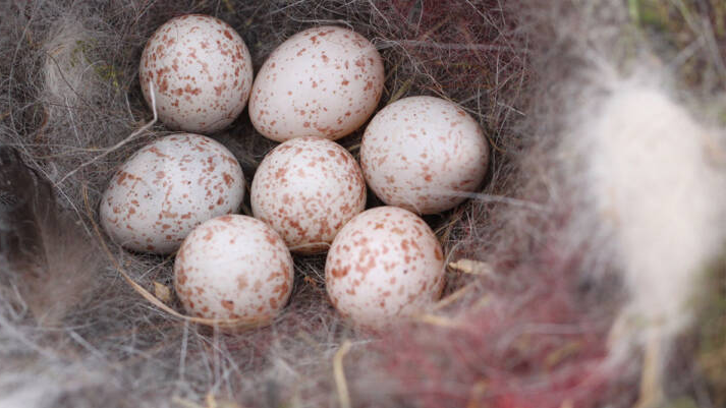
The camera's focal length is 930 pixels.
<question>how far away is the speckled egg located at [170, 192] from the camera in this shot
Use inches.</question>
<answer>The camera is 3.9 in from the speckled egg located at [170, 192].</answer>
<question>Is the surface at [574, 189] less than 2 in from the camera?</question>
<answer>No.</answer>
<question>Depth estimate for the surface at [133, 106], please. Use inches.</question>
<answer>It's about 4.3 in away.</answer>
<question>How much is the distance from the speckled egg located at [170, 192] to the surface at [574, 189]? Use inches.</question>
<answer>Straight line: 1.7 in.</answer>
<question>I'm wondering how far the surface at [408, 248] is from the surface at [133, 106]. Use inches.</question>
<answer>Close to 1.6 in.</answer>
